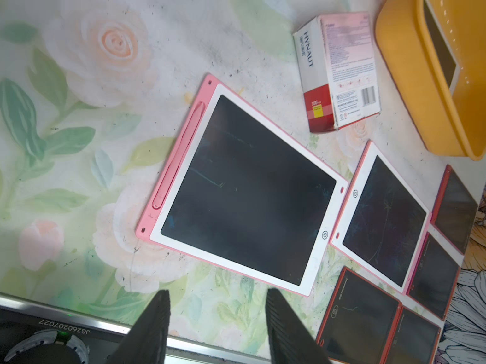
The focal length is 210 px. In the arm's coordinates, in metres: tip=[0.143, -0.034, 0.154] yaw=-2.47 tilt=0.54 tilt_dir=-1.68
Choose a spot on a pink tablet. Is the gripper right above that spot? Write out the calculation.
Pink tablet: at (247, 190)
Spot straight below the gripper: (166, 218)
Gap right in the image ~ 0.105 m
Gap up in the image ~ 0.024 m
Image right, in the arm's axes = (cos(yaw), sin(yaw)) = (cos(-2.47), sin(-2.47)) = (-0.783, -0.622)
Image up, in the arm's axes = (-sin(yaw), cos(yaw)) = (0.622, -0.783)
Move = gap right * image right + gap up * image up = 0.105 * (-0.783, -0.622) + 0.024 * (0.622, -0.783) = (-0.067, -0.084) m
Target = tip + move = (0.143, -0.034) + (-0.067, -0.084) = (0.076, -0.118) m
Distance to move = sqrt((-0.067)**2 + (-0.084)**2) = 0.107 m
Lined up (within 0.02 m)? 0.107 >= 0.02, so no
